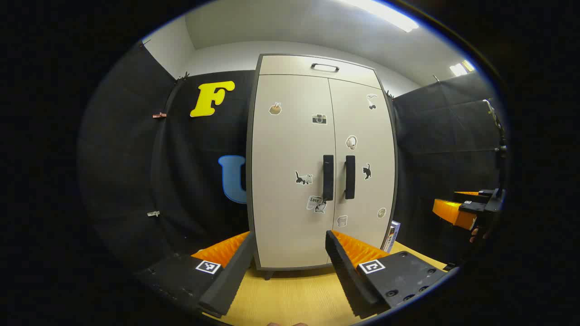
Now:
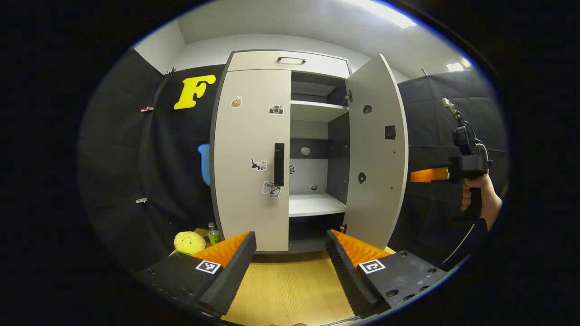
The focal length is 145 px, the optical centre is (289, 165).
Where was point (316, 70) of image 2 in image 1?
[350, 79]
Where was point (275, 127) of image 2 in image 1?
[320, 137]
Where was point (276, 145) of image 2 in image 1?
[325, 157]
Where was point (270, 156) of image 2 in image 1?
[317, 169]
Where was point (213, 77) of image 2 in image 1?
[232, 83]
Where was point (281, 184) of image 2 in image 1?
[329, 198]
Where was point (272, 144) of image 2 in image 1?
[320, 156]
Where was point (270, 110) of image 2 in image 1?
[313, 119]
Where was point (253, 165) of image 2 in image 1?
[298, 178]
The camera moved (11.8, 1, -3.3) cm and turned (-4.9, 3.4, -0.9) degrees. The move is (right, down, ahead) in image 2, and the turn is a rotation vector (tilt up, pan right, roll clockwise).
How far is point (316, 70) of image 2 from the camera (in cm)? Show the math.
In image 1: (350, 79)
Lens distortion: too large to triangulate
Depth by eye ≈ 46.0 cm
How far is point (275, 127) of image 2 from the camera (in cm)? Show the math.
In image 1: (320, 137)
Lens distortion: too large to triangulate
Depth by eye ≈ 45.8 cm
